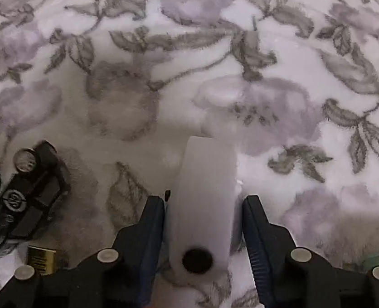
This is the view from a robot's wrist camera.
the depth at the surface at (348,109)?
152 millimetres
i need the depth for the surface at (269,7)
192 millimetres
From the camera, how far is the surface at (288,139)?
146 millimetres
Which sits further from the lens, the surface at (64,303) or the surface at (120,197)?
the surface at (120,197)
